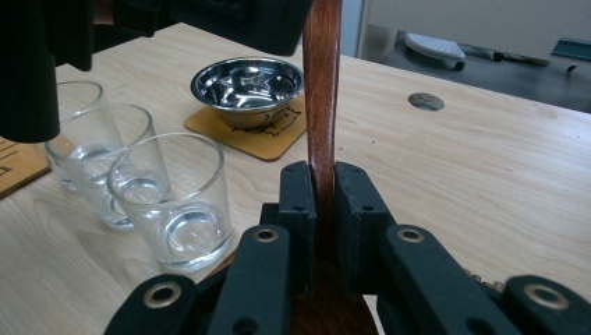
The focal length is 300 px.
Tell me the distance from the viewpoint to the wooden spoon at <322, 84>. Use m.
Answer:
roughly 0.10 metres
